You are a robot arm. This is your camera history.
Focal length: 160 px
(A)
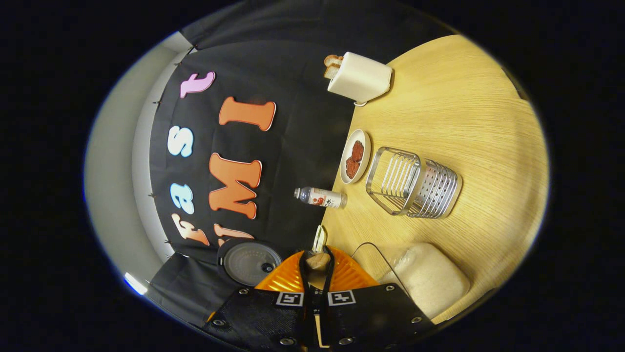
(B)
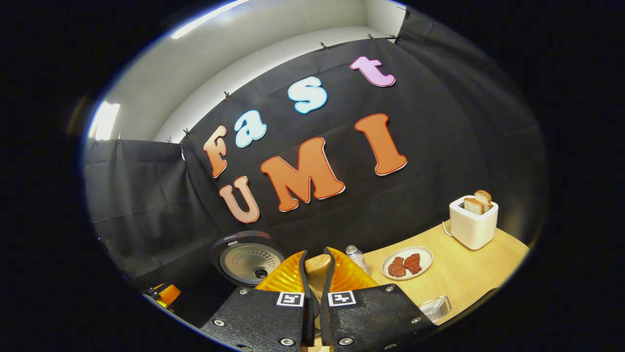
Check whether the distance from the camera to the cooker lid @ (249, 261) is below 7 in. no
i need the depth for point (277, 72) ~28.8 in
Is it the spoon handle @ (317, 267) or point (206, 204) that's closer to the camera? the spoon handle @ (317, 267)
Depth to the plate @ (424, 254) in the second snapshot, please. ~16.4 in
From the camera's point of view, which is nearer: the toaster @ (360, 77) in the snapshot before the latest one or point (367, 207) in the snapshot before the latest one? the toaster @ (360, 77) in the snapshot before the latest one
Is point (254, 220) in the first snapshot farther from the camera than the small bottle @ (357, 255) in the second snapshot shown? yes
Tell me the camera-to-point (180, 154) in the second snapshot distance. ~38.4 in
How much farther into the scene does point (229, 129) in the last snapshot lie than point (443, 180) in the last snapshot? ~10.6 in
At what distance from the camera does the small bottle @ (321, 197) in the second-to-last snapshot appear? ~21.0 in
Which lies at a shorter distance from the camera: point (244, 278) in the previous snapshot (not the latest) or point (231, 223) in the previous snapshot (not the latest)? point (244, 278) in the previous snapshot (not the latest)
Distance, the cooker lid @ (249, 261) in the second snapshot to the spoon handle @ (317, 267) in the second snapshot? ~13.9 in
